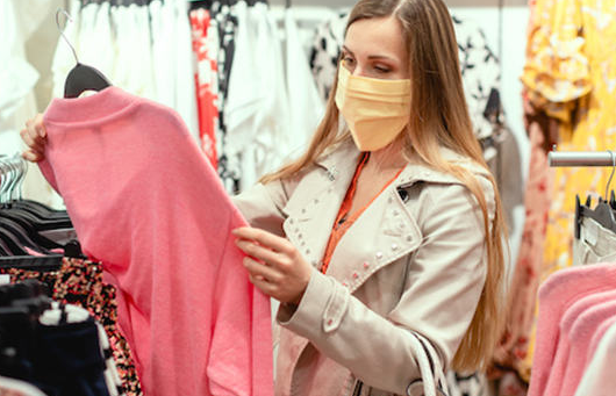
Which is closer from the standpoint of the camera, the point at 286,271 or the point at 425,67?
the point at 286,271

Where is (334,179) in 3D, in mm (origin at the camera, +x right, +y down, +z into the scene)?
(56, -40, 1432)

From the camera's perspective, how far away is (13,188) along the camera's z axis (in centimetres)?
123

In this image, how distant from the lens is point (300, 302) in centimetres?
103

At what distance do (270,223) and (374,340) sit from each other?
518mm

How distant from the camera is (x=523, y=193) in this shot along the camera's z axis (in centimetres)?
269

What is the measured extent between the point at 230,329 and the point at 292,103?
53.2 inches

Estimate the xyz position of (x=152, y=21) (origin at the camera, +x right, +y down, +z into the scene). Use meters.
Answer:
(-0.50, -0.57, 2.17)

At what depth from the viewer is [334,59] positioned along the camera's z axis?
7.55 ft

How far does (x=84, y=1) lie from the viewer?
2.19 metres

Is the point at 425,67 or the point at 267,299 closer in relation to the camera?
the point at 267,299

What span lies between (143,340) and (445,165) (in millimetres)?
629

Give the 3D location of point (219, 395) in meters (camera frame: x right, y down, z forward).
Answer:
(-0.13, 0.28, 0.97)

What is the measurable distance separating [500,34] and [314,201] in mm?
1571

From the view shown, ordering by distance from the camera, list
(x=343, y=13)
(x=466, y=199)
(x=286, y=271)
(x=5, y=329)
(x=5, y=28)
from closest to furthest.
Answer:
(x=5, y=329)
(x=286, y=271)
(x=466, y=199)
(x=5, y=28)
(x=343, y=13)

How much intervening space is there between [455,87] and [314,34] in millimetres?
1128

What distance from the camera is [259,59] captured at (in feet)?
7.20

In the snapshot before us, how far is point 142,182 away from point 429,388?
0.54 meters

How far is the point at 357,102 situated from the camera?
52.0 inches

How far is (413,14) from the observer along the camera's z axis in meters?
1.28

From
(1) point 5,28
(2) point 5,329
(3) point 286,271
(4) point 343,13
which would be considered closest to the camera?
(2) point 5,329

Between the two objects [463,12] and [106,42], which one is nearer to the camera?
[106,42]

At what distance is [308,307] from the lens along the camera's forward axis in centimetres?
103
